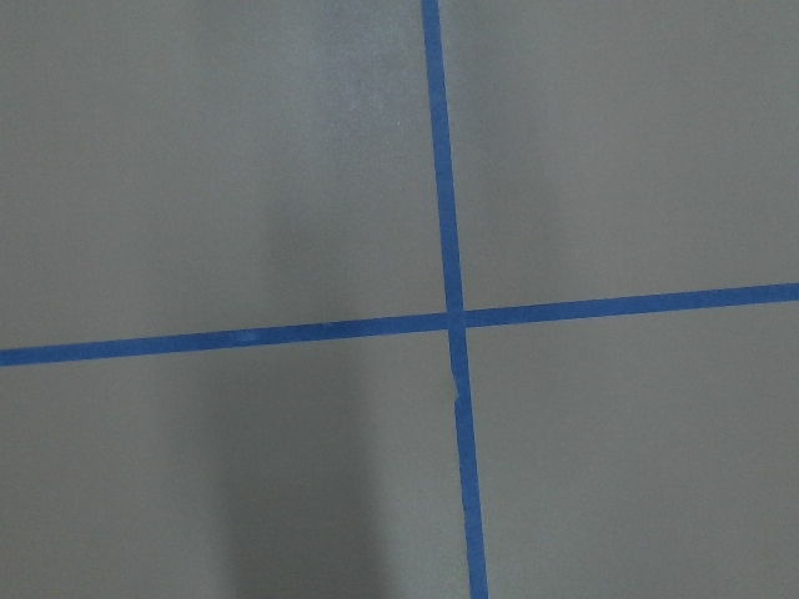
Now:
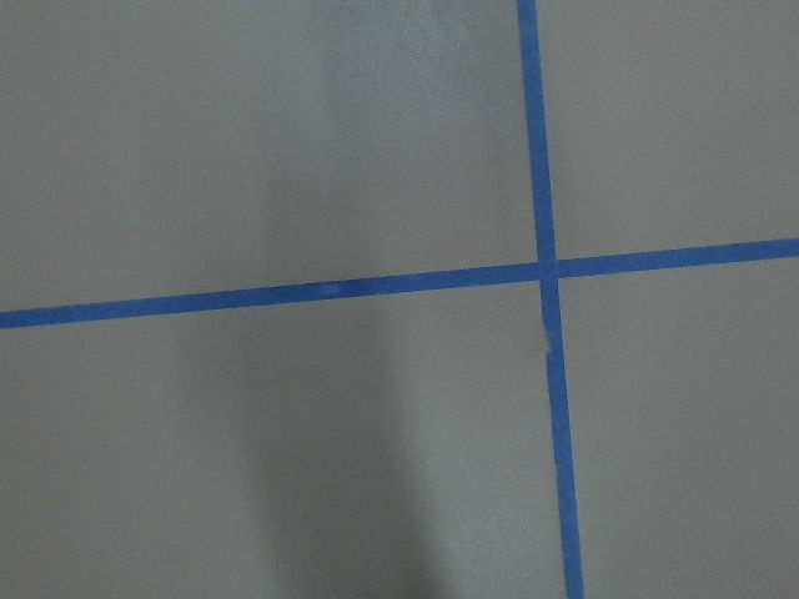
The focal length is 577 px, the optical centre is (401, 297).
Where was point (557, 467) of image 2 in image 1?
[465, 511]
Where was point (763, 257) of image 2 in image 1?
[655, 310]
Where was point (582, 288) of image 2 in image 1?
[488, 338]
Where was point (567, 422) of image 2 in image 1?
[475, 467]
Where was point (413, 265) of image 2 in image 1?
[329, 313]
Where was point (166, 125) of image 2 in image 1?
[99, 179]
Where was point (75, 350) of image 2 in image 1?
out of view
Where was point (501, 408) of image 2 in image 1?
[411, 453]
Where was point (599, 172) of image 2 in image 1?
[503, 230]
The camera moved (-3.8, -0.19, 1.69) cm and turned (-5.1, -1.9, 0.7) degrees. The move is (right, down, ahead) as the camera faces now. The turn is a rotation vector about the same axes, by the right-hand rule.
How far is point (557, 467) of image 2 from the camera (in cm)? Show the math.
Same point in image 1: (465, 511)
Lens distortion: small
With the camera's turn undone = (465, 511) rotated by (5.1, 1.9, -0.7) degrees = (485, 454)
Disparity in x = 485 - 557 = -72 px
Pixels from centre = 485 - 401 = 84 px
Depth = (focal length · move right - pixels from centre · move ahead) / disparity = (577 · (-3.8) - 84 · 1.69) / (-72) = (-2192.6 - 141.96) / (-72) = -2334.56 / (-72) = 32.4 cm
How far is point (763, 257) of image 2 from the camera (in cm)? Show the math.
Same point in image 1: (655, 310)
Lens distortion: small
With the camera's turn undone = (655, 310) rotated by (5.1, 1.9, -0.7) degrees = (679, 255)
Disparity in x = 679 - 763 = -84 px
Pixels from centre = 679 - 401 = 278 px
Depth = (focal length · move right - pixels from centre · move ahead) / disparity = (577 · (-3.8) - 278 · 1.69) / (-84) = (-2192.6 - 469.82) / (-84) = -2662.42 / (-84) = 31.7 cm
